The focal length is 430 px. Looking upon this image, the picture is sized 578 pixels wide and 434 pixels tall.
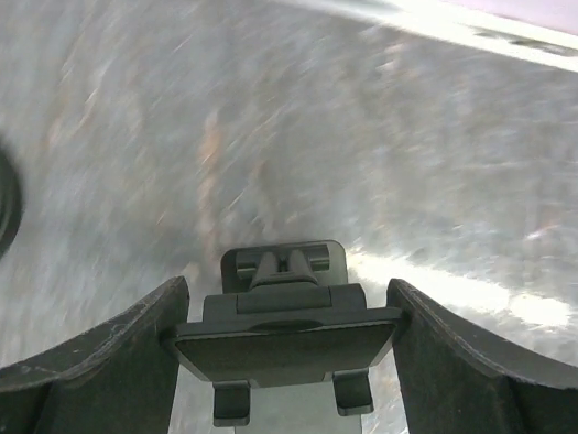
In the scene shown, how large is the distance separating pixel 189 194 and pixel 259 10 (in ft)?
0.418

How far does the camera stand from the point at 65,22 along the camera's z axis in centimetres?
28.8

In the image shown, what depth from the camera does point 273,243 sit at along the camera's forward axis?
0.870ft

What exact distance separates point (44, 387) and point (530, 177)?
0.275 meters

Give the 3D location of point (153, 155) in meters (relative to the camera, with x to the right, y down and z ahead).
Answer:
(-0.086, -0.039, 0.275)

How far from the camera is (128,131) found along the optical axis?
277 millimetres

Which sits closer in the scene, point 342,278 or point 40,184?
point 342,278

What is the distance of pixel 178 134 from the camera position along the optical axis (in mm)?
275

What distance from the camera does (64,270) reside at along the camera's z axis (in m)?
0.270

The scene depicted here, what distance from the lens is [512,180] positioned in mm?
262

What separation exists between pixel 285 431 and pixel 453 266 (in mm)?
137

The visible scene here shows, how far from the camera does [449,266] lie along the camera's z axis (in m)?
0.258

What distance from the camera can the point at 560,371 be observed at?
71mm

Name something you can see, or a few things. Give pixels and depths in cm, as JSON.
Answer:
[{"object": "stand", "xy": [285, 339], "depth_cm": 11.9}]

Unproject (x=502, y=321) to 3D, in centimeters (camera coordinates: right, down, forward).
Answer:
(12.8, 6.2, 25.3)

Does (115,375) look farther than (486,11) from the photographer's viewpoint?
No

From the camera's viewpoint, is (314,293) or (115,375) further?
(314,293)

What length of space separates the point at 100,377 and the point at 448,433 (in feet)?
0.241
